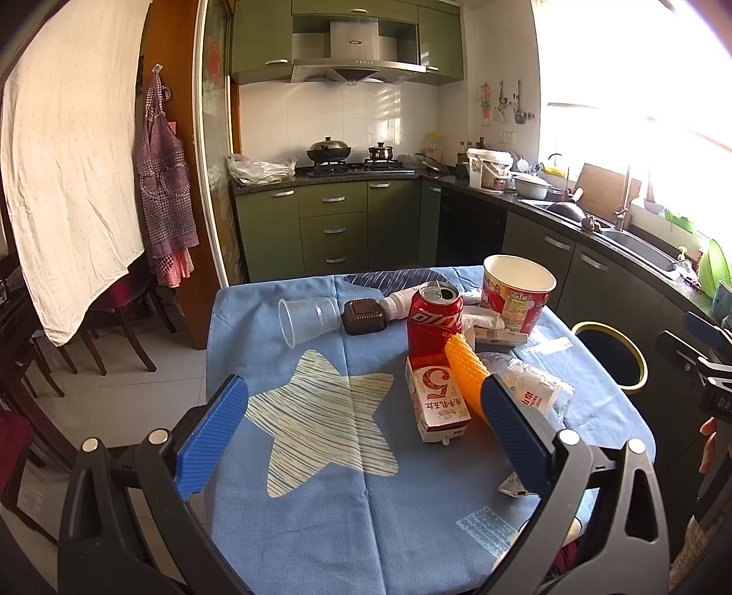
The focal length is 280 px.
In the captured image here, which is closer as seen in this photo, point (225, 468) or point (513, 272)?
point (225, 468)

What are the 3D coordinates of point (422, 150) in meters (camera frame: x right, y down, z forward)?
(0.526, -1.332, 2.229)

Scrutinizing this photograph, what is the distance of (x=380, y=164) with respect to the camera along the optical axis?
1.939 meters

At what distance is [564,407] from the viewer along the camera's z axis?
242 millimetres

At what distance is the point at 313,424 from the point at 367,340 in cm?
17.0

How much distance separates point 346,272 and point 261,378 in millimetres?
1717

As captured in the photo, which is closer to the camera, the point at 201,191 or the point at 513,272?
the point at 513,272

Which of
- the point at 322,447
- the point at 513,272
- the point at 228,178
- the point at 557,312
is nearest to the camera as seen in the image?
the point at 322,447

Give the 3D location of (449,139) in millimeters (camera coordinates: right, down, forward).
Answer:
(736, -1365, 2044)

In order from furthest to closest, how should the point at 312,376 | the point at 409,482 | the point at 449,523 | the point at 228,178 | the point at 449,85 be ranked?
the point at 449,85 > the point at 228,178 > the point at 312,376 > the point at 409,482 > the point at 449,523

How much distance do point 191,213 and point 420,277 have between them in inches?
41.21

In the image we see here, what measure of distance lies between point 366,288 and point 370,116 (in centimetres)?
206.8

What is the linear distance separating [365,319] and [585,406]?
0.377m

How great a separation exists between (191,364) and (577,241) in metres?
1.922

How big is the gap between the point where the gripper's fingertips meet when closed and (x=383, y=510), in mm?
191

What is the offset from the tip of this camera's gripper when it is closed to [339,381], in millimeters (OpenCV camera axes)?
(-33, 75, 236)

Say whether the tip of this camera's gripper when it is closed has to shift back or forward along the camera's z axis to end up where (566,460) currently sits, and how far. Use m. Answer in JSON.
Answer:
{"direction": "back", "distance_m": 0.076}

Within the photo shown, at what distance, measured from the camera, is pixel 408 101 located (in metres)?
1.982

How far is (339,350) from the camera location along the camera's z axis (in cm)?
42.3

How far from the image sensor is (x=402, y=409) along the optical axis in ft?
1.073

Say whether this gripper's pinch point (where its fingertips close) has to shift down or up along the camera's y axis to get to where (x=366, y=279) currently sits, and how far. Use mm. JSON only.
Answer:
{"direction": "up", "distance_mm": 76}

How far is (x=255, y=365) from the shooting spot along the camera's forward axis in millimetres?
394

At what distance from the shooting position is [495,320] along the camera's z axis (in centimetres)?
37.3

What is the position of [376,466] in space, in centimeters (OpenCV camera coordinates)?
(1.4, 17.6, 26.2)

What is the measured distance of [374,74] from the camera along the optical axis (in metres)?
1.635

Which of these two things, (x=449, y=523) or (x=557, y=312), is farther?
(x=557, y=312)

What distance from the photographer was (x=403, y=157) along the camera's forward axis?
7.054 feet
